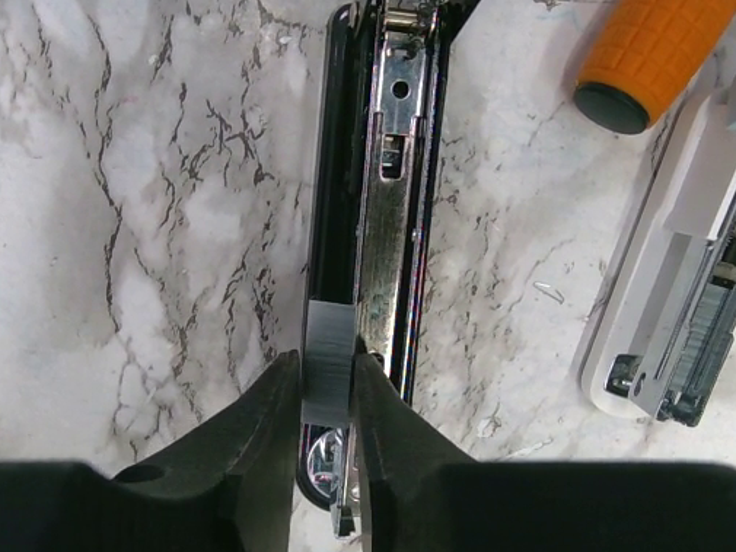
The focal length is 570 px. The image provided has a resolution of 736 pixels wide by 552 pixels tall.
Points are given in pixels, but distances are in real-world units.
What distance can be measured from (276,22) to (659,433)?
0.614 ft

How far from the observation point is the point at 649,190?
0.596 ft

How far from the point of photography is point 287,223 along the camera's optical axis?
0.167 metres

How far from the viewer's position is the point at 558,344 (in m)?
0.190

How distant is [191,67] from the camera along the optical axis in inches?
6.03

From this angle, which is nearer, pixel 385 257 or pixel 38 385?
pixel 385 257

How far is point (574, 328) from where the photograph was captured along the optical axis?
0.622 ft

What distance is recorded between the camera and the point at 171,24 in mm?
150

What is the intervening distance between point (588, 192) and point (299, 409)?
0.365 feet

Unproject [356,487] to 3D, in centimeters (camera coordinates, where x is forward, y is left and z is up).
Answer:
(15.9, 0.3, -6.0)

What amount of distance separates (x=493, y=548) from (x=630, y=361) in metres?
0.167

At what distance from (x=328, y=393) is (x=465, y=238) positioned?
6.6cm

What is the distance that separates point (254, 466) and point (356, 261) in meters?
0.077

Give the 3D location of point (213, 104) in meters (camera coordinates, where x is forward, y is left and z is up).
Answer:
(0.156, 0.042, 0.047)

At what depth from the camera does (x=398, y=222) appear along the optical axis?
14.6 cm

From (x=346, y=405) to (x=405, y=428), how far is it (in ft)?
0.180

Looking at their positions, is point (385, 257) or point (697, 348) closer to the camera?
point (385, 257)

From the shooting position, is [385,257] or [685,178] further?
[685,178]

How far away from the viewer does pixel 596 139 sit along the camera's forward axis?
0.175 metres

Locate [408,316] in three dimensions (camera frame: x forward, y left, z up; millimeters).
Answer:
(153, -11, -11)

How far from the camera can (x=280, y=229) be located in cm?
16.7
